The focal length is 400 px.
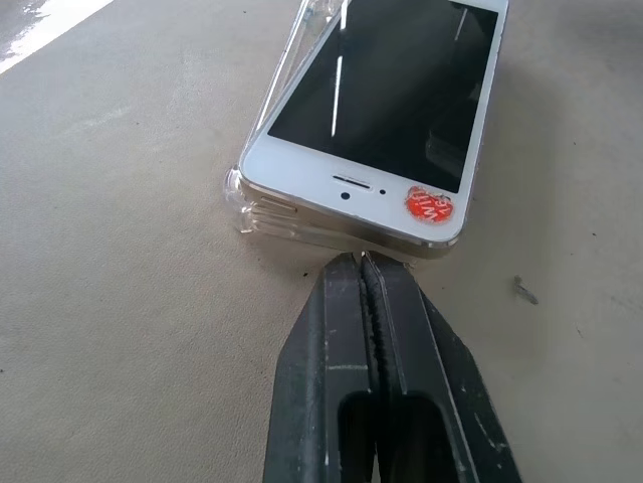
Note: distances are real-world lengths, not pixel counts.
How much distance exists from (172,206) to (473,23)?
0.393 ft

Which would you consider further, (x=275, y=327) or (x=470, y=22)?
(x=470, y=22)

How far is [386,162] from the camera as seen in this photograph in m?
0.10

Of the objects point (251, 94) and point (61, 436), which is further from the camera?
point (251, 94)

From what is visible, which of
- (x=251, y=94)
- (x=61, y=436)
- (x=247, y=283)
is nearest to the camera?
(x=61, y=436)

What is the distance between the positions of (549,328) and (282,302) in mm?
66

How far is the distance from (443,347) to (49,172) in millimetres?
115

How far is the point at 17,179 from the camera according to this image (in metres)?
0.11

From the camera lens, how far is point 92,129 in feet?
0.40

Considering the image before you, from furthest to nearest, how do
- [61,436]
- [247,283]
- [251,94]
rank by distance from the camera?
[251,94], [247,283], [61,436]

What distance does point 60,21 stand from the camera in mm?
151

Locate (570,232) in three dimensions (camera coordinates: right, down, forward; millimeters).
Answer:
(71, -3, 113)

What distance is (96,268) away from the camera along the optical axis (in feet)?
0.32

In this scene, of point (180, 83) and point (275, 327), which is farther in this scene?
point (180, 83)

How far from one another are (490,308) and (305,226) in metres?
0.05

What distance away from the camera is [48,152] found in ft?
0.38

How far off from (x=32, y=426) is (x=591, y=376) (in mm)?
122

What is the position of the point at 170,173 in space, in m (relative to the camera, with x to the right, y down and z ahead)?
(-0.044, -0.020, 0.114)

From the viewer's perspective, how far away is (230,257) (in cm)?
10.2

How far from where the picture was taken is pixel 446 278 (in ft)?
0.34

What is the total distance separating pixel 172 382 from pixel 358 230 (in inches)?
2.14

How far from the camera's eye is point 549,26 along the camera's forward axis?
171mm

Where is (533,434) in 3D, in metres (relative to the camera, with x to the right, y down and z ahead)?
(0.045, 0.041, 0.084)
